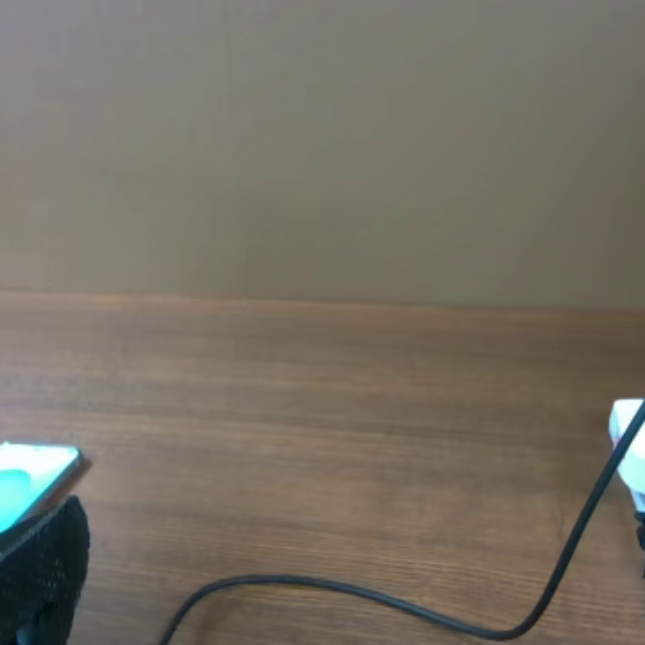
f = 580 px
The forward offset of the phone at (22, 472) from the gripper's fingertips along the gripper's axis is 23.3 centimeters.
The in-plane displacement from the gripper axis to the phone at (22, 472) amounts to 23.2 centimeters to the left and 17.9 centimeters down.
